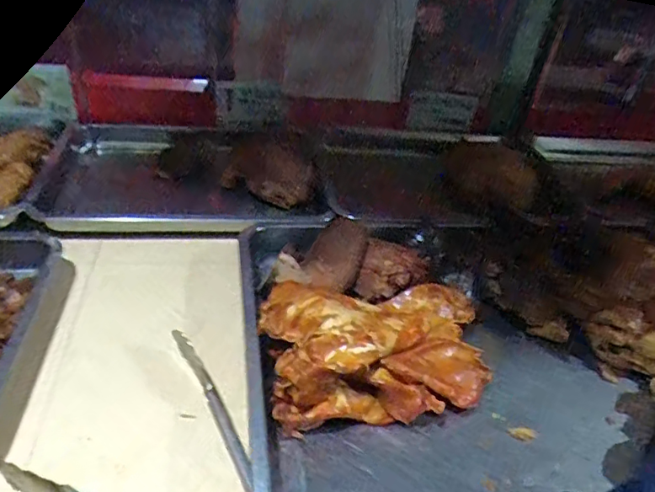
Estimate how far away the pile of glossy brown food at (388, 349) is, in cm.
48.8
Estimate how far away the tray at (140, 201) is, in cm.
72.8
